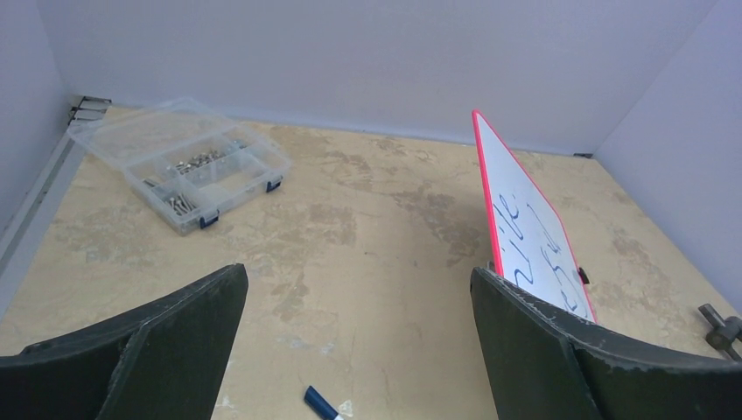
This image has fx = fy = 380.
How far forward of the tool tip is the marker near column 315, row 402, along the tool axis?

about 3.2 centimeters

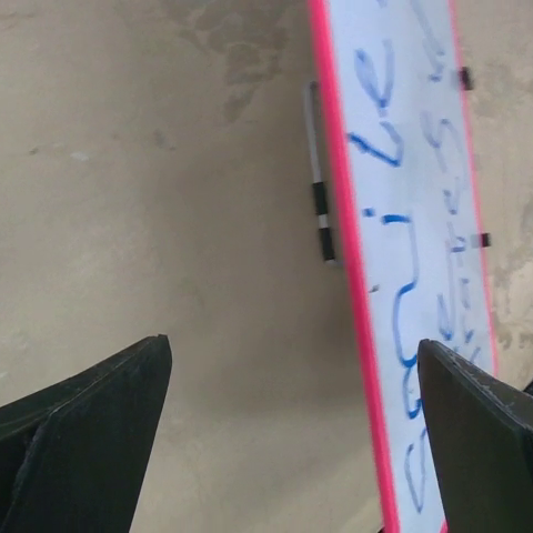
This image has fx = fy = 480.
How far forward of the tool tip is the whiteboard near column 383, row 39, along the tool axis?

about 16.2 centimeters

